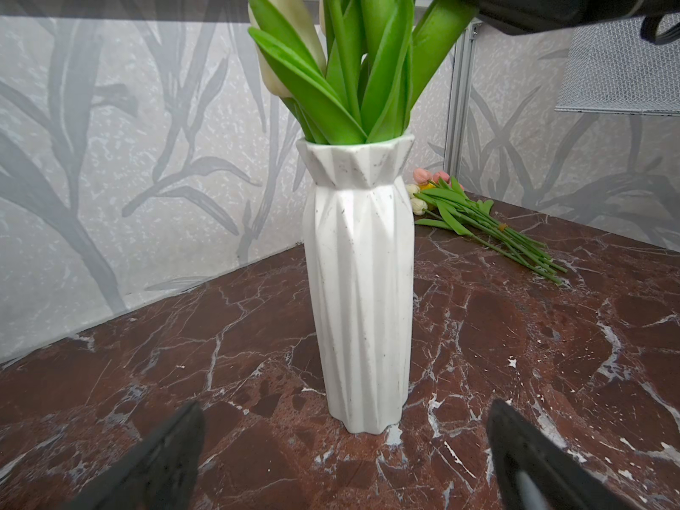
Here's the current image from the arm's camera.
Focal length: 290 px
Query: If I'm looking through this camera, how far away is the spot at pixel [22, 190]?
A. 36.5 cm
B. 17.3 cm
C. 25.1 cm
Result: A. 36.5 cm
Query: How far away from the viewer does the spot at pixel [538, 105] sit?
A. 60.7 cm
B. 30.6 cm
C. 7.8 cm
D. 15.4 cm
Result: A. 60.7 cm
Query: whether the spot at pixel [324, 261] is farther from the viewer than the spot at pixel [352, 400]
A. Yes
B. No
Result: B. No
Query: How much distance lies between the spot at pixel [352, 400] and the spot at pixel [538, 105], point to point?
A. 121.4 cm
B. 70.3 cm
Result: B. 70.3 cm
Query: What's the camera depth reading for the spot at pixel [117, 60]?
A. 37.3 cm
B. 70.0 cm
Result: A. 37.3 cm
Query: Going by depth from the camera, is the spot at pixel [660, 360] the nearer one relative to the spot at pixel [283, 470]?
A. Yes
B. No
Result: B. No
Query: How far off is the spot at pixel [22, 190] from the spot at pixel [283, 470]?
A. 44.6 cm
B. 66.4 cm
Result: A. 44.6 cm
